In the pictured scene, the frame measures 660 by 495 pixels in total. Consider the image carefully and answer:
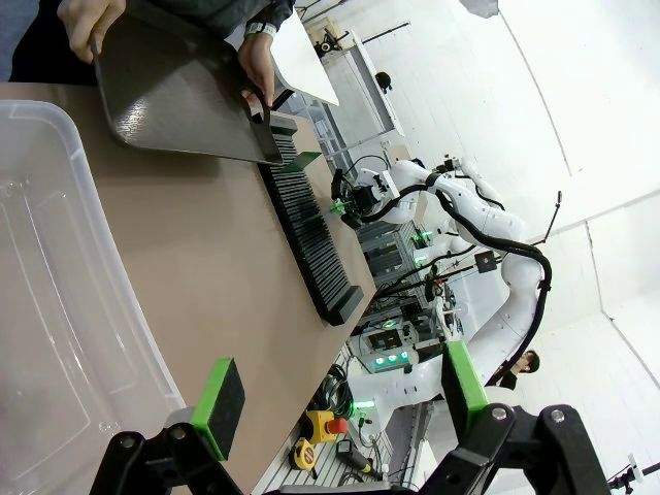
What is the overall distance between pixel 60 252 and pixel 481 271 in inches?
107.35

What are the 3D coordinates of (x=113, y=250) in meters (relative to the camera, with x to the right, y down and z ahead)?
(-0.176, -0.002, 0.271)

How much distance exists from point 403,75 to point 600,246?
8.728 feet

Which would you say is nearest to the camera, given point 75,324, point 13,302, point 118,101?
point 13,302

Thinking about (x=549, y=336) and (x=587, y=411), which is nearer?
(x=587, y=411)

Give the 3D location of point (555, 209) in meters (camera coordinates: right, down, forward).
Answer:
(2.206, -0.423, 3.187)

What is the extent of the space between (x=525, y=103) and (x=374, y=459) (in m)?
3.362

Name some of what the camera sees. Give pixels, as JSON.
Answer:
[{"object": "clear box", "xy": [52, 310]}]

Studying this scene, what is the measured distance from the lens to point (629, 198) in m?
2.920

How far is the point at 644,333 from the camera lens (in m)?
2.500

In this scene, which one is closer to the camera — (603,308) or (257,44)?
(257,44)

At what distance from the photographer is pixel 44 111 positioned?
22.9 cm

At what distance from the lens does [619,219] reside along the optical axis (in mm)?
3008

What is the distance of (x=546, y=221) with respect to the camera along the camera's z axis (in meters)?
3.272

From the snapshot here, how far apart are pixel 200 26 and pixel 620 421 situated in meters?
3.014

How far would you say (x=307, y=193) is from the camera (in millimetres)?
896

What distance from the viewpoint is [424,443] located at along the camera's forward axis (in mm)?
1354

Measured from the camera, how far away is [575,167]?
119.90 inches
